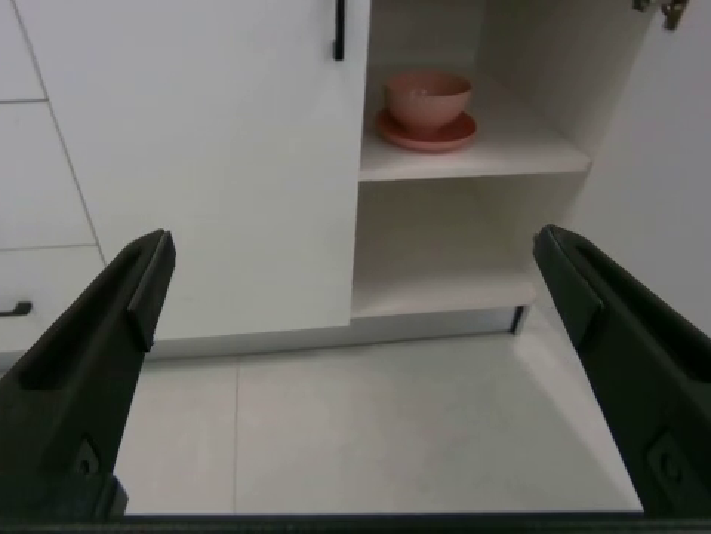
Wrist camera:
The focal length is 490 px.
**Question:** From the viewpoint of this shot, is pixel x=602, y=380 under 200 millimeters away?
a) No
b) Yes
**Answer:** b

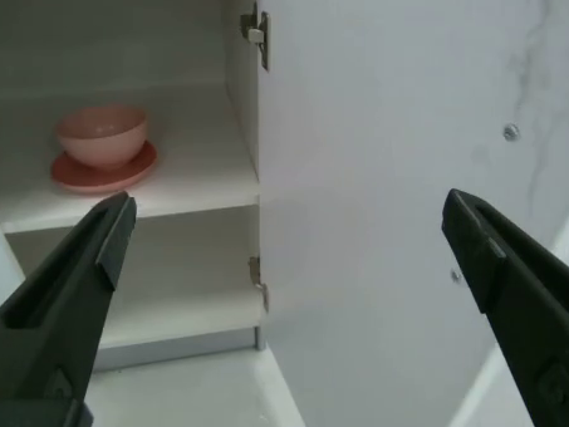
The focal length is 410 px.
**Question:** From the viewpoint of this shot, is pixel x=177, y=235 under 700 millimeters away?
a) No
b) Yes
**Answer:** a

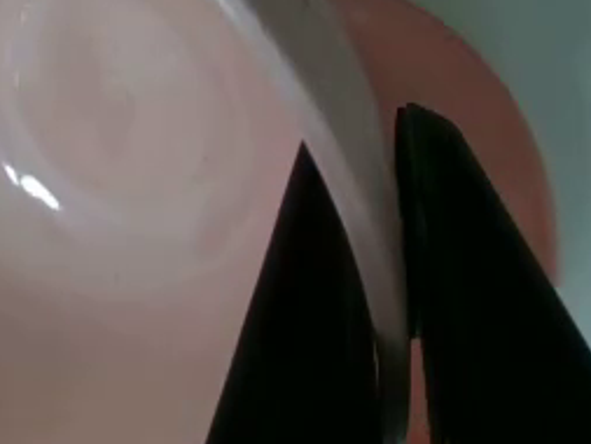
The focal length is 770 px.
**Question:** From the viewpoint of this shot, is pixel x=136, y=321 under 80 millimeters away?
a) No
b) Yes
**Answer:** a

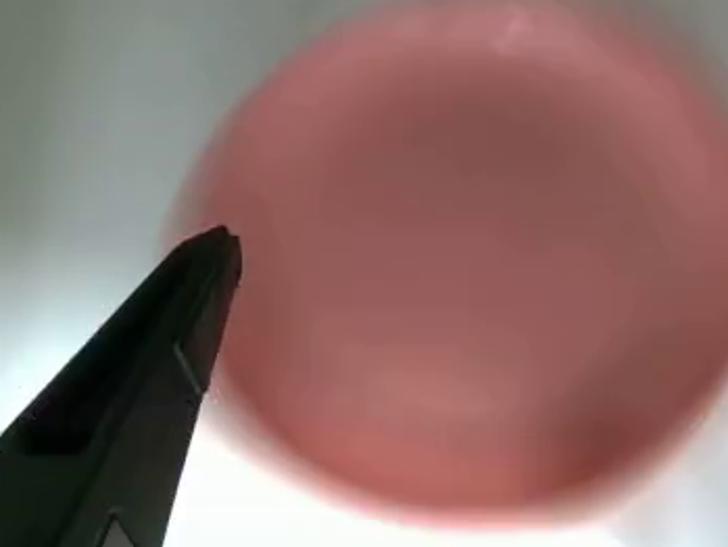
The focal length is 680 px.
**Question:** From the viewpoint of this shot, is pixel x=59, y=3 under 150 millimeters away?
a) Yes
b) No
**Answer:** b

